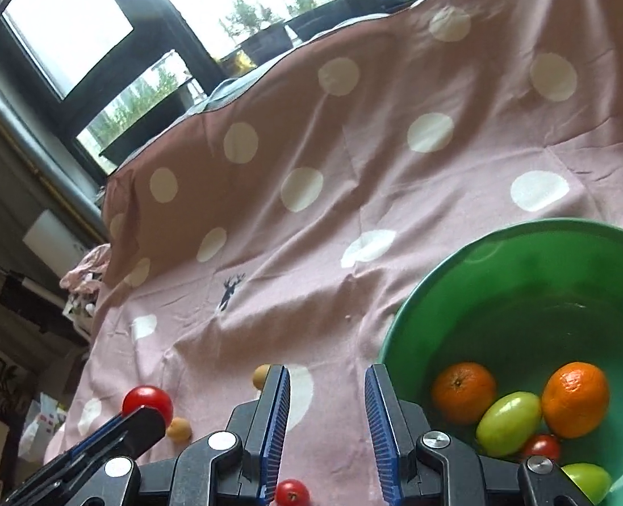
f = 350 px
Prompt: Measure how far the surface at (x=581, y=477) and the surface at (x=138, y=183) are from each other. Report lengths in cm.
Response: About 78.3 cm.

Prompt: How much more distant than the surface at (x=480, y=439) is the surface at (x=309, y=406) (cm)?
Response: Looks like 11.1 cm.

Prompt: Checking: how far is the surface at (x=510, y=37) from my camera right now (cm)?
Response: About 37.0 cm.

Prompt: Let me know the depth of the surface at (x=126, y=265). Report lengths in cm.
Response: Maybe 67.4 cm.

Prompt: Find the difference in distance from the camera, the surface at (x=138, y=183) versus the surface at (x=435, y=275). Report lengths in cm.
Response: by 43.8 cm

